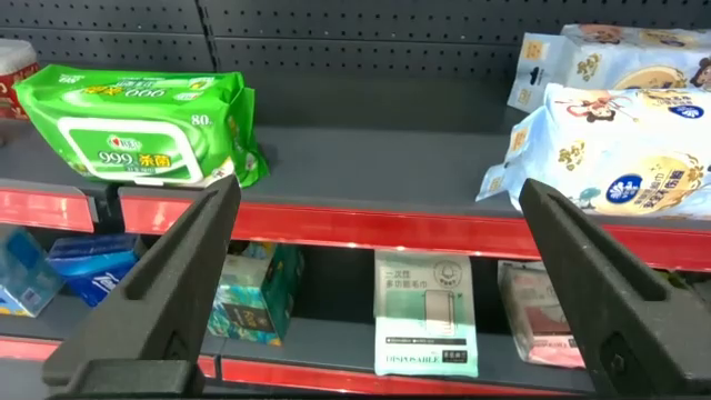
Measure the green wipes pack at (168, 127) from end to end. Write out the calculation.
True size ≈ 19.3 cm
Edges: (33, 122), (251, 131)
Size in the image = √((251 − 33)² + (131 − 122)²) = 218 px
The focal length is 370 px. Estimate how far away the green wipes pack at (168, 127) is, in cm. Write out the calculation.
Distance = focal length × true size ÷ size in the image = 370 × 19.3 ÷ 218 = 32.8 cm
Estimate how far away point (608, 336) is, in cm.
8.6
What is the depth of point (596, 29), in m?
0.417
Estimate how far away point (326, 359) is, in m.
0.644
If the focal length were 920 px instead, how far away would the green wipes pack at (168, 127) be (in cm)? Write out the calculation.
Distance = focal length × true size ÷ size in the image = 920 × 19.3 ÷ 218 = 81.4 cm
